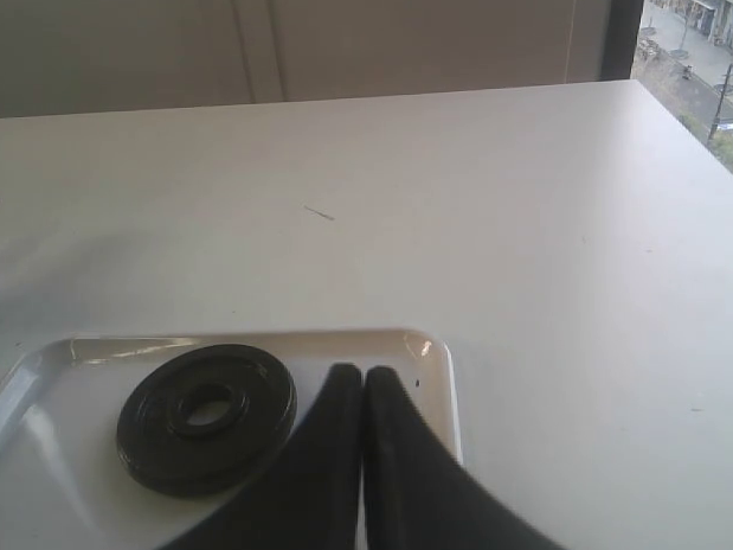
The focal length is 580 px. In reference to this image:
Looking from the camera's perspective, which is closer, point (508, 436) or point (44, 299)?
point (508, 436)

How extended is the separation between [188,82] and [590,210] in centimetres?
61.0

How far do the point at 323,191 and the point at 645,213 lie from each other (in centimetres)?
26.8

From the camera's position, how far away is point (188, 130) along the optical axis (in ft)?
2.24

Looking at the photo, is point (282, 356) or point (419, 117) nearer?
point (282, 356)

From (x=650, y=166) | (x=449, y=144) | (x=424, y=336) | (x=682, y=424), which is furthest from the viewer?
(x=449, y=144)

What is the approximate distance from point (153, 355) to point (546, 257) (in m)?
0.28

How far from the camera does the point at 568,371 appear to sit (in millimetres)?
333

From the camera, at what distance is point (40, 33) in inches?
30.63

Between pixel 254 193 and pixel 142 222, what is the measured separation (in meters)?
0.10

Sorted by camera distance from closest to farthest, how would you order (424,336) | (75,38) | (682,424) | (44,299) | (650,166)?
1. (682,424)
2. (424,336)
3. (44,299)
4. (650,166)
5. (75,38)

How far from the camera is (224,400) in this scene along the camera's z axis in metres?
0.34

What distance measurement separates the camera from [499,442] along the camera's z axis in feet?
0.99

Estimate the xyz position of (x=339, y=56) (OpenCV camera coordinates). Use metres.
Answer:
(-0.038, -0.305, 0.803)

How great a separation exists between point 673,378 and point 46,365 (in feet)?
1.22

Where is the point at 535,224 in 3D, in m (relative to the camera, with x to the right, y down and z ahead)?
(0.131, -0.039, 0.453)

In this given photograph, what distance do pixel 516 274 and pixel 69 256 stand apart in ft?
1.18

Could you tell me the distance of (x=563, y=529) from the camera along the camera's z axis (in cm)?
26.3

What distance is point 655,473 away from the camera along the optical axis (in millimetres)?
280

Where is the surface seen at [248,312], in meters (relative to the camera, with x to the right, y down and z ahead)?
(-0.082, 0.026, 0.404)

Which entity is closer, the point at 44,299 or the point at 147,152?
the point at 44,299

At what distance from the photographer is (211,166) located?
59.8cm

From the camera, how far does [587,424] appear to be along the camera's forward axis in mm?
304
